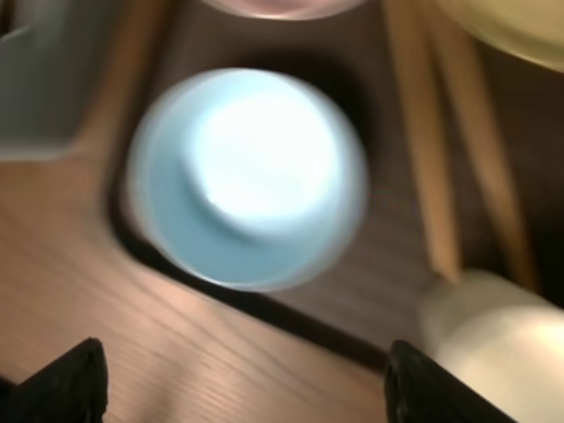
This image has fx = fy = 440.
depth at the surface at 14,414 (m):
0.065
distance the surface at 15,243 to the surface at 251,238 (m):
0.182
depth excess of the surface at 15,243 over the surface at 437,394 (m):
0.237
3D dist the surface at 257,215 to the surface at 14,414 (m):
0.222
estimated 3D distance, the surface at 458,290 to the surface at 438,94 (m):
0.117
